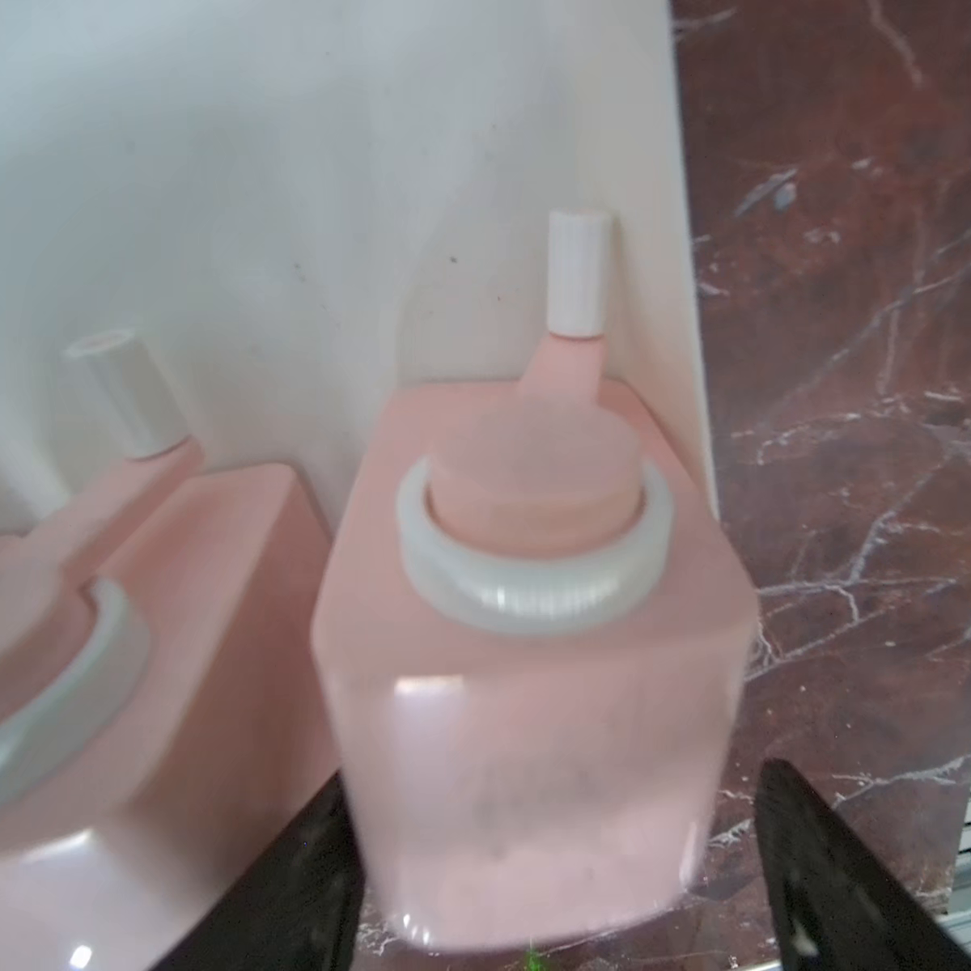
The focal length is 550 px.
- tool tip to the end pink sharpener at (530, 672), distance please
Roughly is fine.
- 5 centimeters
